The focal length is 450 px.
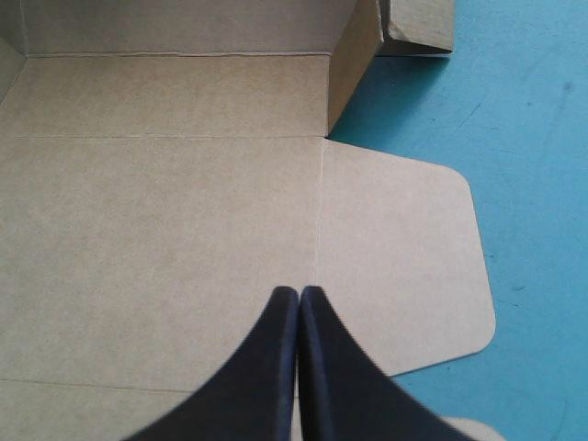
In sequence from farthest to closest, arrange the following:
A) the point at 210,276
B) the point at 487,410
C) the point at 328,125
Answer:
1. the point at 328,125
2. the point at 210,276
3. the point at 487,410

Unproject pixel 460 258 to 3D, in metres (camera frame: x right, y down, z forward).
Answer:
(0.100, 0.035, 0.272)

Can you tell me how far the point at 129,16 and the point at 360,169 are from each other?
23.4cm

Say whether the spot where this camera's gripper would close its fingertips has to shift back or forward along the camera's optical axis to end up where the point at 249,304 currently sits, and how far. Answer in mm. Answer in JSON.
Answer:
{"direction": "forward", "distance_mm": 140}

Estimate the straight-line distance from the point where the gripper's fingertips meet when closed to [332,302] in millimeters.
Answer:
142

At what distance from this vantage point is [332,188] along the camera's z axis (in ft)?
1.01

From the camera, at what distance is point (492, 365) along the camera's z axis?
9.26 inches

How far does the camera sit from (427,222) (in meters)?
0.29

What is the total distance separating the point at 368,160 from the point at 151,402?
7.96 inches

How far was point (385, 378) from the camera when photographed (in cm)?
7.8

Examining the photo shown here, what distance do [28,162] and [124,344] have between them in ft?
0.56

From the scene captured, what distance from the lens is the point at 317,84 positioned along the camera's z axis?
372 millimetres

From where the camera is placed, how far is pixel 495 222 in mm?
285

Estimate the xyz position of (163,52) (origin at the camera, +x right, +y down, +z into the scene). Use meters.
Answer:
(-0.115, -0.130, 0.405)

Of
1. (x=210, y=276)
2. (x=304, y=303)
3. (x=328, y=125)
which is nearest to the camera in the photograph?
(x=304, y=303)

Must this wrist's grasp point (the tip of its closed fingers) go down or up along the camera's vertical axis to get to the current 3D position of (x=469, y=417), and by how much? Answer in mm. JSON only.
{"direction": "down", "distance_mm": 74}

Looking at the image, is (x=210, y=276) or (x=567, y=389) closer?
(x=567, y=389)

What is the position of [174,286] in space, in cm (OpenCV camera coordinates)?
(-7.1, 5.2, 27.2)

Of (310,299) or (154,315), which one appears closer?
(310,299)

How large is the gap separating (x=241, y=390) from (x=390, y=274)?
20.7 centimetres

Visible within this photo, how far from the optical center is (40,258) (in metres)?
0.29

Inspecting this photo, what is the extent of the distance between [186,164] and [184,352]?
0.445ft

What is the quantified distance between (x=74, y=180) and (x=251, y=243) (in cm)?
14.1

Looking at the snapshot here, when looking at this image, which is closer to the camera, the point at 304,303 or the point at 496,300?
the point at 304,303

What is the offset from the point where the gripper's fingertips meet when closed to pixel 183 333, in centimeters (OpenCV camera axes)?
(-6.3, 4.3, 13.3)

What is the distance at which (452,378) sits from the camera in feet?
0.76

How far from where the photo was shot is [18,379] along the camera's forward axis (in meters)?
0.24
